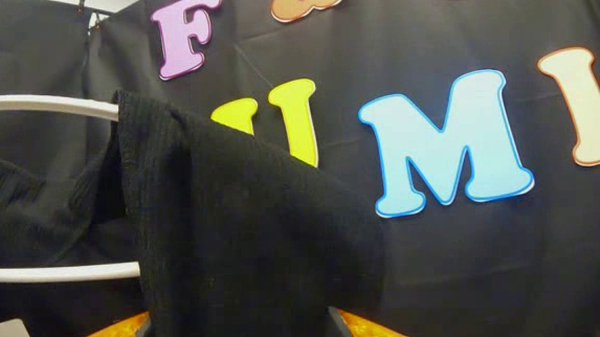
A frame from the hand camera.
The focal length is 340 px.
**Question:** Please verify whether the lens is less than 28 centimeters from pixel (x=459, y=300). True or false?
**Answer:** false

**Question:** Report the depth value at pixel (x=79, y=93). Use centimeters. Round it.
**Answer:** I'd estimate 113 centimeters.

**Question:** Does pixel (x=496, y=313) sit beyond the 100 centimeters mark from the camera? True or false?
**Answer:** false

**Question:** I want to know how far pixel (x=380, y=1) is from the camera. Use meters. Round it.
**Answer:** About 0.76 meters.

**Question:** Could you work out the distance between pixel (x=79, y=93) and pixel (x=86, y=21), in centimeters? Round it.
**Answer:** Roughly 43 centimeters.

